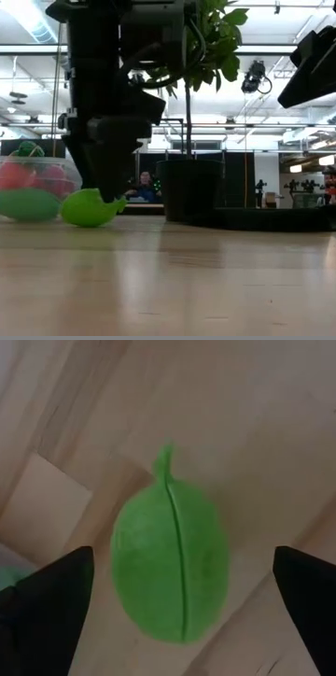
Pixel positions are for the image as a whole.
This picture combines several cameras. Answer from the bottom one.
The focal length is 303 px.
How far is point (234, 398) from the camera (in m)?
0.130
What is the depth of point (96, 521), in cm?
15.7
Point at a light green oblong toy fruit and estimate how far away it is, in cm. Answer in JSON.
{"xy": [171, 569], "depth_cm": 11.7}
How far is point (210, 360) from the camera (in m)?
0.130
